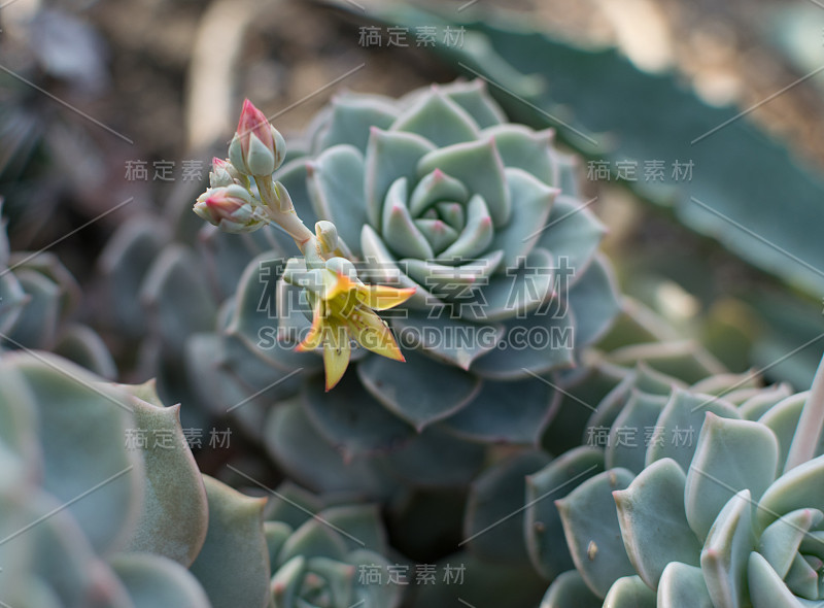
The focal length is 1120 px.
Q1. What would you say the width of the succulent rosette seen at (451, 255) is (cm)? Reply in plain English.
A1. Approximately 9.9 centimetres.

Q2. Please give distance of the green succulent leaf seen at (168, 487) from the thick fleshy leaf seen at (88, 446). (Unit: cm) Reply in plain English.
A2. Roughly 2.4 centimetres.

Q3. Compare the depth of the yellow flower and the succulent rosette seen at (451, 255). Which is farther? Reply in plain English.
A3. The succulent rosette.

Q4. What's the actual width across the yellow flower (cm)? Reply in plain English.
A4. 2.3 centimetres or so.

